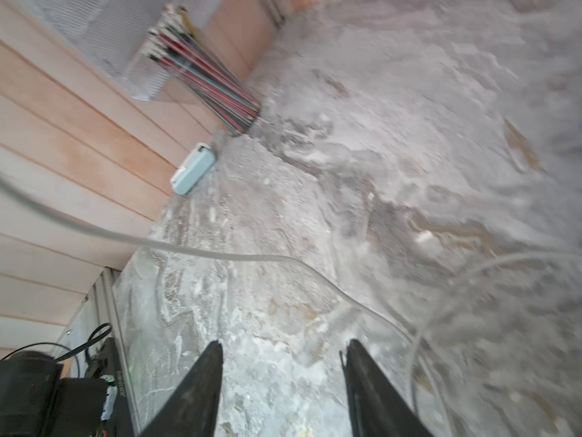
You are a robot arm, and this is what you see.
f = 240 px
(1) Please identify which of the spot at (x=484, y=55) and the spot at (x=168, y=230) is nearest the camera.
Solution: The spot at (x=484, y=55) is nearer.
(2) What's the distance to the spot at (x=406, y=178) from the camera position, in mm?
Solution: The spot at (x=406, y=178) sits about 232 mm away.
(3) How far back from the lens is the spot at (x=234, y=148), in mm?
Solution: 449 mm from the camera.
